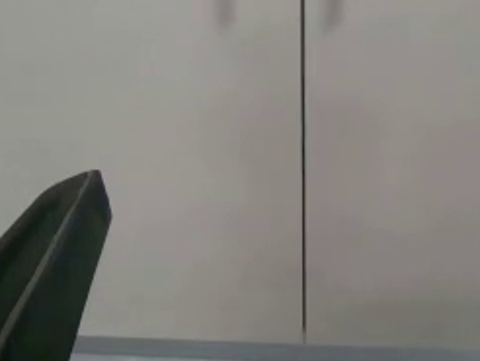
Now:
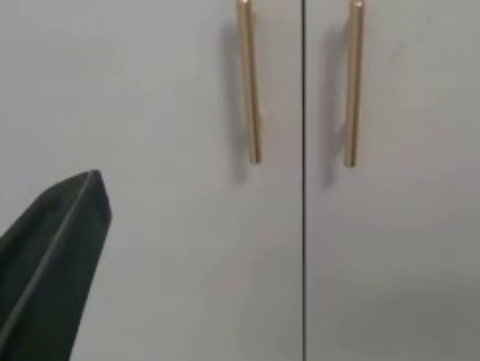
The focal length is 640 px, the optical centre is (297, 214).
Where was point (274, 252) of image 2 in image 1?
[268, 124]
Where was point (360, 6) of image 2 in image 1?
out of view
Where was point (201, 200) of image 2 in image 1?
[181, 49]
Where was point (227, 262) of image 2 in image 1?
[212, 139]
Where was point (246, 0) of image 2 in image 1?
out of view
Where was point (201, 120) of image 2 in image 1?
out of view
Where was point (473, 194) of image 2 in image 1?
out of view
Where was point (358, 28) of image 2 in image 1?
out of view
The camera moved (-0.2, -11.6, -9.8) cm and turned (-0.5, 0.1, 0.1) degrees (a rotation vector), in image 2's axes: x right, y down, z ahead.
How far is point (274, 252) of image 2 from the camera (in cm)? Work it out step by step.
Match in image 1: (268, 124)
Lens distortion: small
Corrected for the turn = (268, 124) rotated by (0.5, -0.1, -0.1) degrees = (267, 118)
Disparity in y = 118 − 252 = -134 px
Pixels from centre = 118 − 214 = -96 px
Depth = (focal length × move down − pixels from centre × move ahead) ÷ disparity = (640 × (-11.6) − (-96) × (-9.8)) ÷ (-134) = (-7424 − 940.8) ÷ (-134) = -8364.8 ÷ (-134) = 62.4 cm
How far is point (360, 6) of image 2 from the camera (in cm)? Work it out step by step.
Match in image 1: out of view, so can't triangulate
Depth by eye ≈ 41.3 cm
